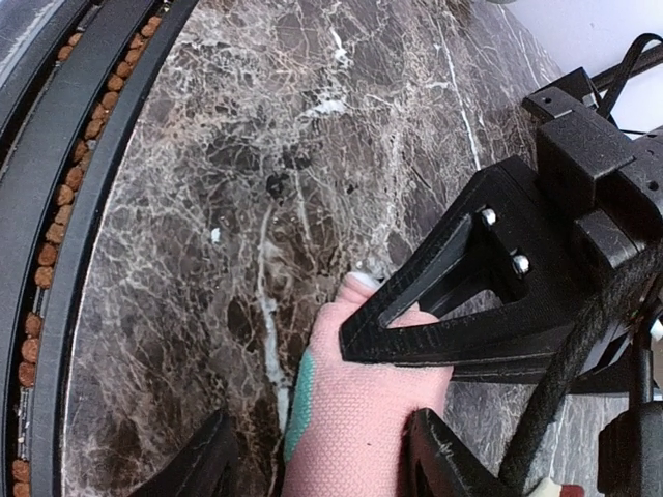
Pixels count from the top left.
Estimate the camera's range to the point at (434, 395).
4 in
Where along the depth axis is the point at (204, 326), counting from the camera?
5 in
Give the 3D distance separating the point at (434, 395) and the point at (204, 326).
3 in
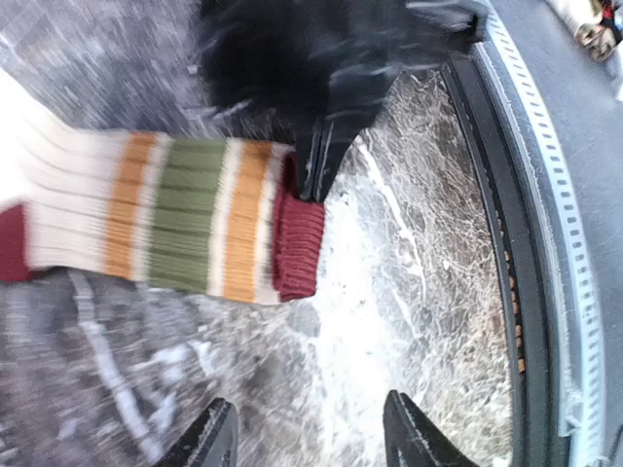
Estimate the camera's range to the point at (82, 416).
5 in
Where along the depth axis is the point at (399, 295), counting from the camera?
7 in
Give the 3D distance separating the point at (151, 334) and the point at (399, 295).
5 in
